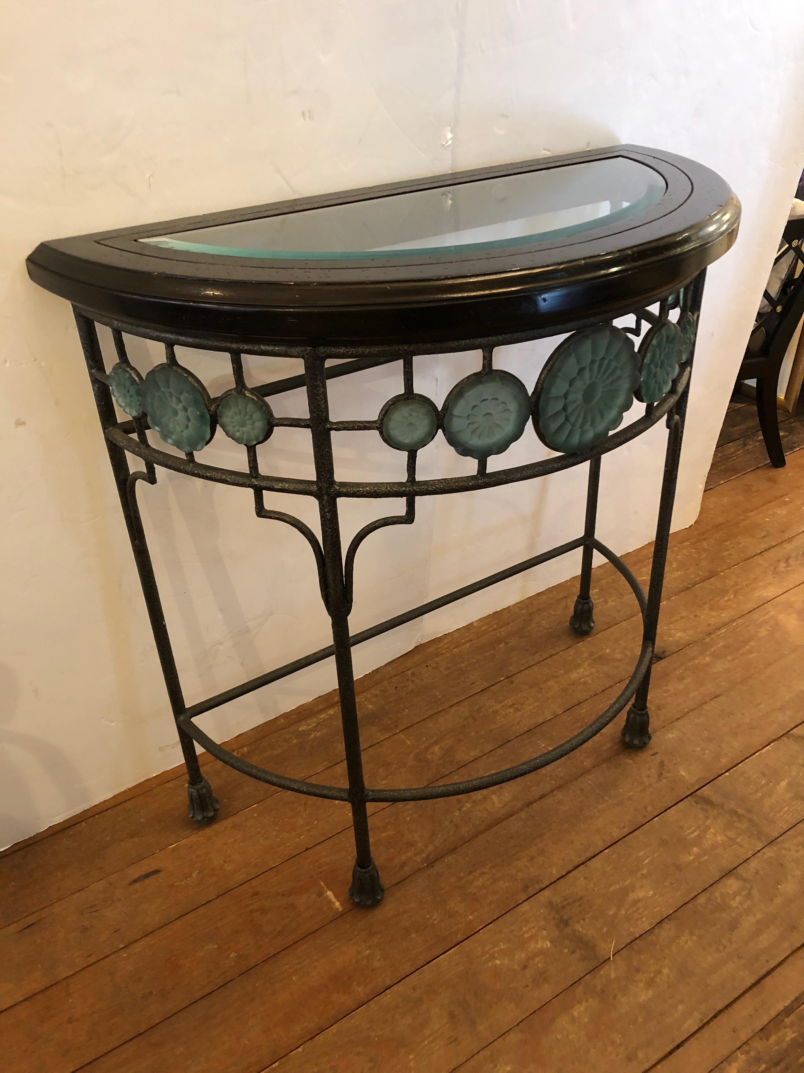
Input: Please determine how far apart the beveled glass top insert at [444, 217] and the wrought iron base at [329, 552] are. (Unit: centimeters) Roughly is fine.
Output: 47 centimeters
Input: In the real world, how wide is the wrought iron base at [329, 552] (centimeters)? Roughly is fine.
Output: 69 centimeters
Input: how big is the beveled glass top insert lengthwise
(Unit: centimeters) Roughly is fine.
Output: 67 centimeters
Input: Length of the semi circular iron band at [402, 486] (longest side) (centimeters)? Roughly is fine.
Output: 67 centimeters
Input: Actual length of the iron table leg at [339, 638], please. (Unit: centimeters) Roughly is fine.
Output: 71 centimeters
